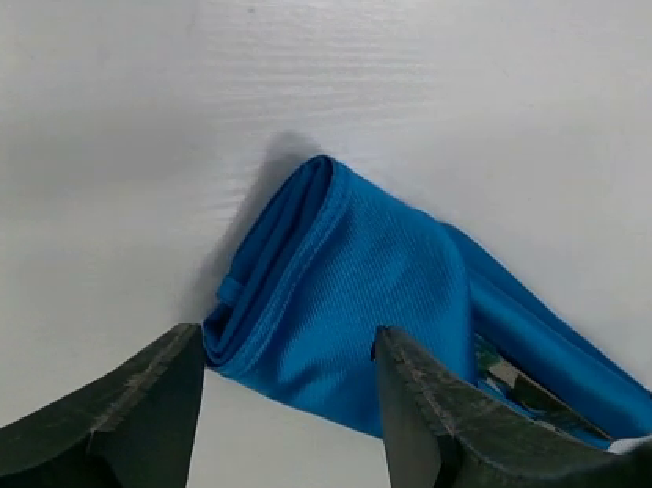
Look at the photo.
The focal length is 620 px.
Estimate the distance between the camera and pixel (599, 430).
Answer:
30.9 centimetres
Determine whether pixel (165, 394) is positioned at a distance of less than 5.4 centimetres from the camera.
Answer:
nope
What is the Euclidean distance between pixel (599, 430) and pixel (110, 462)?
Answer:
29.2 centimetres
How do pixel (487, 120) and pixel (110, 462) compare, which is closer to the camera?
Answer:
pixel (110, 462)
Need depth of pixel (534, 72) from the camera.
Answer:
23.9 centimetres
